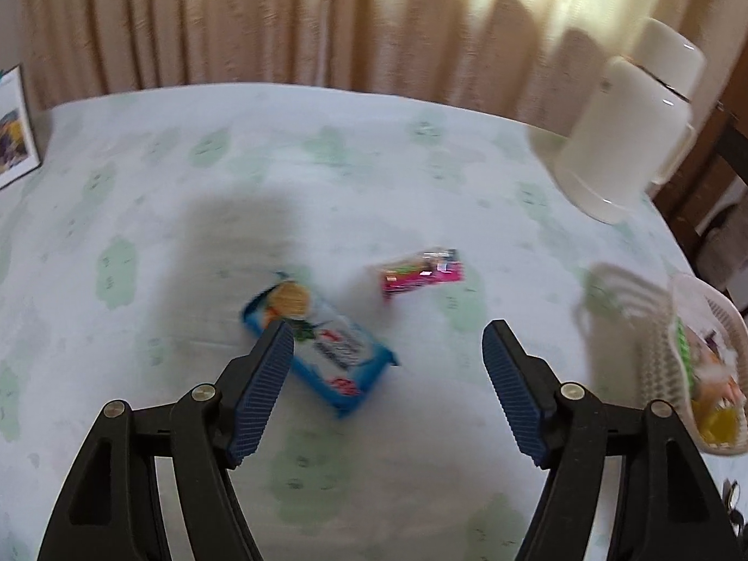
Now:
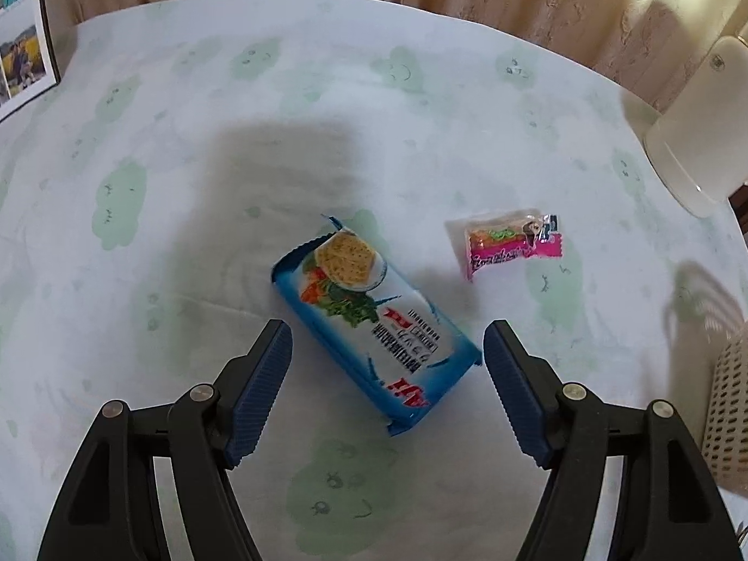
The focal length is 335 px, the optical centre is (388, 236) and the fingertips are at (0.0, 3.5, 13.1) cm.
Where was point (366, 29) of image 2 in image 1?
[298, 114]
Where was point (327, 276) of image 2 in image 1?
[279, 312]
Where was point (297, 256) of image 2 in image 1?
[258, 301]
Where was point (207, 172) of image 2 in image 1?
[183, 245]
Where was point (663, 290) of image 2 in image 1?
[572, 293]
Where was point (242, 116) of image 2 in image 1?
[205, 198]
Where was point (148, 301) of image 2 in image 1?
[149, 344]
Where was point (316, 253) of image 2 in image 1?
[271, 298]
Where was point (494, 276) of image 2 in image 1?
[405, 301]
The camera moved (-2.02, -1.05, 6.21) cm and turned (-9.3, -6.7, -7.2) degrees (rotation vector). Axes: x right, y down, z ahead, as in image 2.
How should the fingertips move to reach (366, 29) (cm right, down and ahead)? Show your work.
Same point in image 1: (298, 114)
Lens distortion: too large to triangulate
Estimated depth ≈ 26.5 cm
Right of the camera ≈ -2.0 cm
Down from the camera ≈ -19.0 cm
Offset = (right, down, depth) − fingertips = (-2.0, -19.0, 26.5) − (0.0, 3.5, 13.1) = (-2.0, -22.5, 13.4) cm
Is that point where the fingertips would close? no
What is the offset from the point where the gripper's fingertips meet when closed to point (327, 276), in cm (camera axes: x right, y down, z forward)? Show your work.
Same point in image 1: (279, 312)
Lens distortion: too large to triangulate
Estimated depth ≈ 14.0 cm
Right of the camera = (x − centre x) × depth / focal length = (327 − 388) × 14.0 / 335 = -2.5 cm
Down from the camera = (y − centre y) × depth / focal length = (276 − 236) × 14.0 / 335 = 1.7 cm
Offset = (right, down, depth) − fingertips = (-2.5, 1.7, 14.0) − (0.0, 3.5, 13.1) = (-2.5, -1.8, 0.9) cm
Is that point where the fingertips would close? maybe
